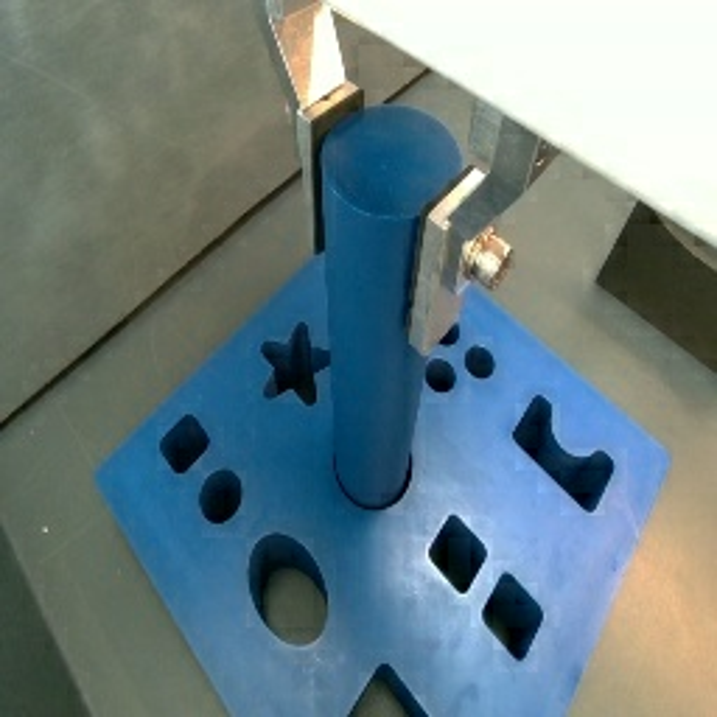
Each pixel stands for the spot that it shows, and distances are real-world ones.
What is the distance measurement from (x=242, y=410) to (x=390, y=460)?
0.097 metres

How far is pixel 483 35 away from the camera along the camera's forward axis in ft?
0.248

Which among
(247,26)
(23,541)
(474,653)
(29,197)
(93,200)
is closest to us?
(474,653)

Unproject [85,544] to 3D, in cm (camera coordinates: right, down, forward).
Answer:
(-16.3, 8.4, 26.7)

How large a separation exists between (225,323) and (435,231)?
10.09 inches

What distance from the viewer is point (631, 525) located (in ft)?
0.738

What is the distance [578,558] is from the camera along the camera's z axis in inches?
8.57

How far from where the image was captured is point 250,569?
0.219m

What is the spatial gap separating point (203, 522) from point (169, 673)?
72mm

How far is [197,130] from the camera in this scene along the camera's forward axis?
1.165ft

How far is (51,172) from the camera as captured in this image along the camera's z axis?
11.91 inches

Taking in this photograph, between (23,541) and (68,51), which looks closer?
(23,541)

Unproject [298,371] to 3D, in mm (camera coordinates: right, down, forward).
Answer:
(-35, 5, 295)

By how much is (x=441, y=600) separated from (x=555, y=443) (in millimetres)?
97

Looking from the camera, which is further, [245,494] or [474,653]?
[245,494]

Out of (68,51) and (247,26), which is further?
(247,26)

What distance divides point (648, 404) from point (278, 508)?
0.269 meters

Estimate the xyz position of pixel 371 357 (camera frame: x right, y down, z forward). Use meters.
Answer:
(0.007, -0.001, 0.152)

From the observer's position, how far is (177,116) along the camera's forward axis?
1.135 feet

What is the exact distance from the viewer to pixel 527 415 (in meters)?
0.264

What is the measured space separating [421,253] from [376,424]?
0.231 ft

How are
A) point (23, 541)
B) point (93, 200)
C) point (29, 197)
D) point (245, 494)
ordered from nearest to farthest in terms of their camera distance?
1. point (245, 494)
2. point (23, 541)
3. point (29, 197)
4. point (93, 200)

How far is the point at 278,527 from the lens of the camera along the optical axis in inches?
8.78
